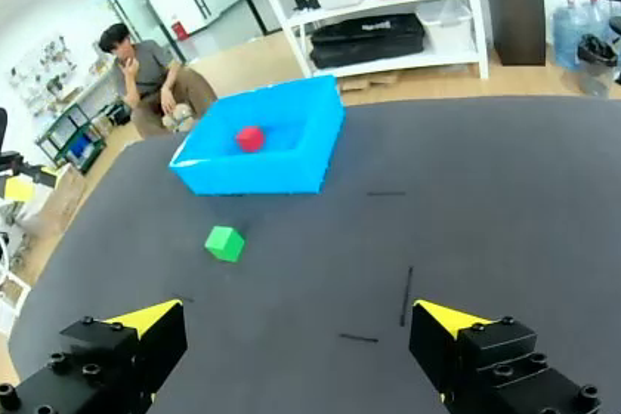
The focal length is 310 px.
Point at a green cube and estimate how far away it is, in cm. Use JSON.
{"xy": [225, 241], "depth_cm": 35.1}
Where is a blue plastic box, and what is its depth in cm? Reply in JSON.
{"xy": [290, 104], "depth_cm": 47.9}
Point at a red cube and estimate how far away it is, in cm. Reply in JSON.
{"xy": [252, 138], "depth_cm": 47.4}
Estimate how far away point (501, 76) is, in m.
1.477
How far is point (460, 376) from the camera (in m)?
0.071
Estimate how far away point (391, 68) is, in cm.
171.4
